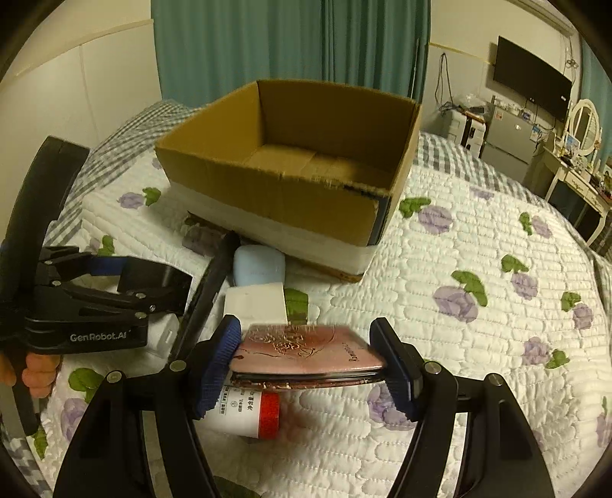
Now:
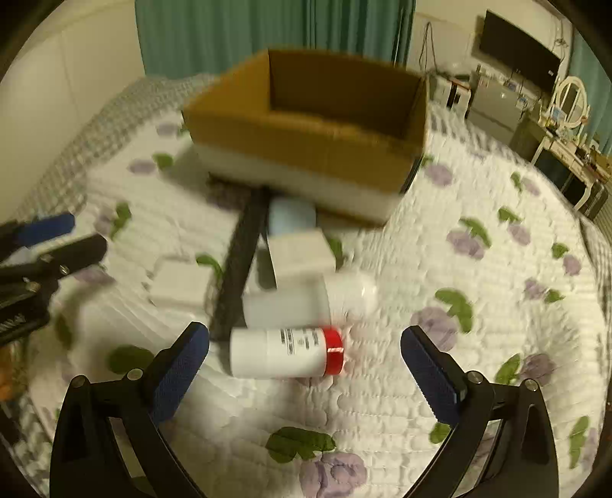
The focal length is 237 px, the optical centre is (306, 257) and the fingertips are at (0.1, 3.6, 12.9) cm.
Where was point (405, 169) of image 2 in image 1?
[369, 218]
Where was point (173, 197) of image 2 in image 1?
[152, 235]
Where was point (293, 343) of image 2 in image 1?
[226, 404]
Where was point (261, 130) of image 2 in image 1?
[218, 171]
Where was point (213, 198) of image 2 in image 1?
[189, 240]
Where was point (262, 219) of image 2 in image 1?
[226, 266]
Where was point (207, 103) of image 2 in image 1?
[175, 141]
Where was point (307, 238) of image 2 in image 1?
[267, 291]
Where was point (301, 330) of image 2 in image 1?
[239, 391]
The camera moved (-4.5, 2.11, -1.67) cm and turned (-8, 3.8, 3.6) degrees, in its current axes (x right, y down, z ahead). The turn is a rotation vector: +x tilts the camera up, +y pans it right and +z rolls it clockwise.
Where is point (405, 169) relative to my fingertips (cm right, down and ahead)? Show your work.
In image 1: (369, 218)
Lens distortion: too large to triangulate
Estimated depth ≈ 15.0 cm
Right of the camera ≈ 7.1 cm
Down from the camera ≈ -6.3 cm
From the fingertips = (right, down, depth) - fingertips = (7.1, -6.3, 15.0) - (0.1, 3.6, 12.9) = (7.0, -9.9, 2.1) cm
Between the fingers? no
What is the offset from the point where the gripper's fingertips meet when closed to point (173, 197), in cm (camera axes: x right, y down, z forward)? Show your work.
In image 1: (152, 235)
Lens distortion: too large to triangulate
Estimated depth ≈ 23.0 cm
Right of the camera ≈ -14.9 cm
Down from the camera ≈ -6.8 cm
From the fingertips = (right, down, depth) - fingertips = (-14.9, -6.8, 23.0) - (0.1, 3.6, 12.9) = (-15.0, -10.4, 10.1) cm
Between the fingers? no
